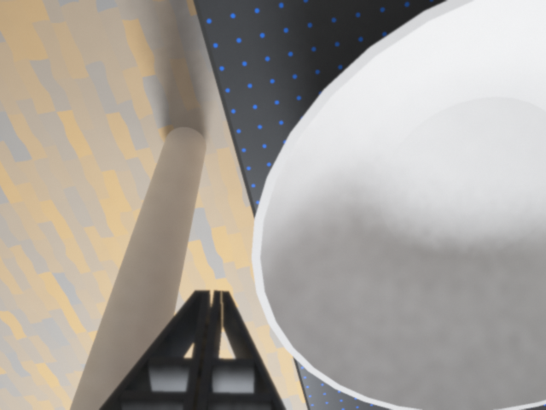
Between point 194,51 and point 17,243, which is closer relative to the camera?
point 194,51

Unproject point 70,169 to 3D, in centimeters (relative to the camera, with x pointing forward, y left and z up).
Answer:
(112.5, 44.9, 7.9)

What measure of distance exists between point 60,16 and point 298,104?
0.907m

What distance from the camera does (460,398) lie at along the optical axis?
0.756ft

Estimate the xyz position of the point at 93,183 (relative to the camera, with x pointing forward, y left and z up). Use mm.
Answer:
(1145, 405, 49)

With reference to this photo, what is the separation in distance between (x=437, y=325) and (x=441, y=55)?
0.131 metres

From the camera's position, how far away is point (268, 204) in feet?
0.537

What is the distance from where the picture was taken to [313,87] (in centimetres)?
19.4

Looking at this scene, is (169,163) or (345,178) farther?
(169,163)

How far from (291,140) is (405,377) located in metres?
0.139

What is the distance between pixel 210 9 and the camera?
0.178 meters

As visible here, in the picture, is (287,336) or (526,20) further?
(287,336)

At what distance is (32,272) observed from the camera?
1285mm

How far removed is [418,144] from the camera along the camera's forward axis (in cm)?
20.4

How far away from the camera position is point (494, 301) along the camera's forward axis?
0.791 feet

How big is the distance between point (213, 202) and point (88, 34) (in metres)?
0.438

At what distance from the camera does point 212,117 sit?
3.491 ft
